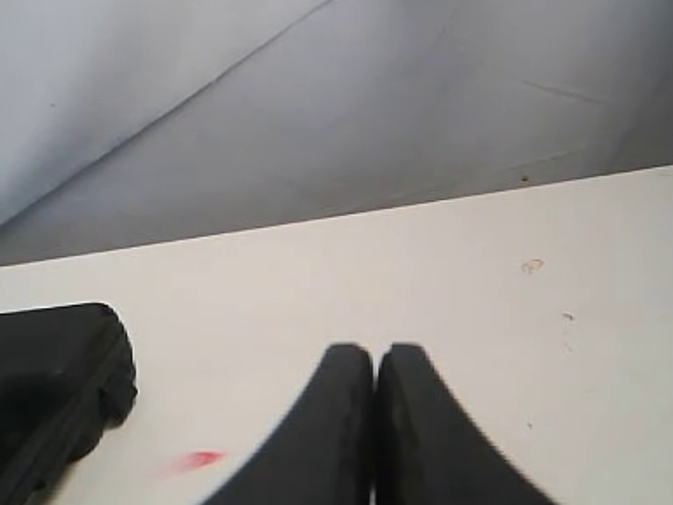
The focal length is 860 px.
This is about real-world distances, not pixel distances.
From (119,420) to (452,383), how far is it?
0.197 m

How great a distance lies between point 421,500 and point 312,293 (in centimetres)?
53.2

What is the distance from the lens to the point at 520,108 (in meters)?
0.939

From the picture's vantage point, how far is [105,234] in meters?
1.042

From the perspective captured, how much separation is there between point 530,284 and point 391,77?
435mm

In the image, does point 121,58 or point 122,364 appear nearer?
point 122,364

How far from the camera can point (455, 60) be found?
3.010ft

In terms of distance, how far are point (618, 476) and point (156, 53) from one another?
0.703 m

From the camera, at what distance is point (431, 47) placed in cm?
91.3

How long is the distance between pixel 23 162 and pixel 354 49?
15.92 inches

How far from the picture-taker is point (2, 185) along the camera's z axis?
1.015 m

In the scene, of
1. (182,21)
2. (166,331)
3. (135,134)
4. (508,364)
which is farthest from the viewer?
(135,134)

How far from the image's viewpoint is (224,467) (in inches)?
18.18

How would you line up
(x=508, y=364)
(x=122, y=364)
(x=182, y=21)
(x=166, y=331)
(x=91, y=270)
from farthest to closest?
(x=182, y=21) > (x=91, y=270) > (x=166, y=331) > (x=122, y=364) > (x=508, y=364)

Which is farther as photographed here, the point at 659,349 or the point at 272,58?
the point at 272,58

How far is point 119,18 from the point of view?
0.917m

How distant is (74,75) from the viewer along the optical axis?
949 millimetres

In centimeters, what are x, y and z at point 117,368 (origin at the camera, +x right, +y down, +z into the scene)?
(-13.0, 6.9, 52.1)

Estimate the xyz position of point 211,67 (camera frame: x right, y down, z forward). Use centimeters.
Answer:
(-13.6, -20.3, 93.7)

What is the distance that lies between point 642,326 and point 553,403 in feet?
0.277

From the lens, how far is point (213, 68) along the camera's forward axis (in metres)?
0.938

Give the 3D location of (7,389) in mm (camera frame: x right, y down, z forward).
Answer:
(-176, 73, 475)
